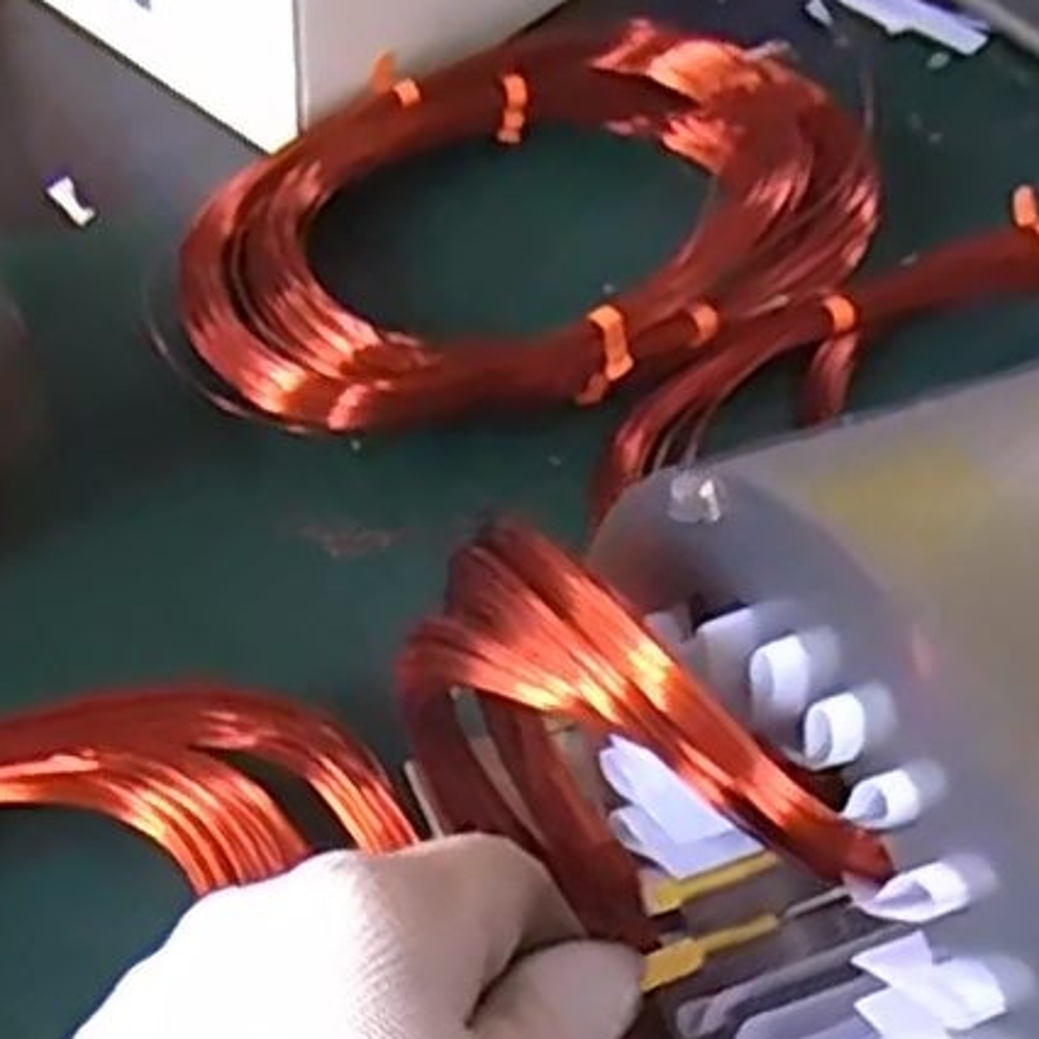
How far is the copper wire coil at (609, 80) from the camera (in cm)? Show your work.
Edges: (190, 348), (856, 119)
Actual size ≈ 22.4 cm
Size in the image = √((856 - 190)² + (348 - 119)²) = 704 px
Focal length ≈ 1550 px
Distance = focal length · actual size / size in the image = 1550 · 22.4 / 704 = 49.3 cm
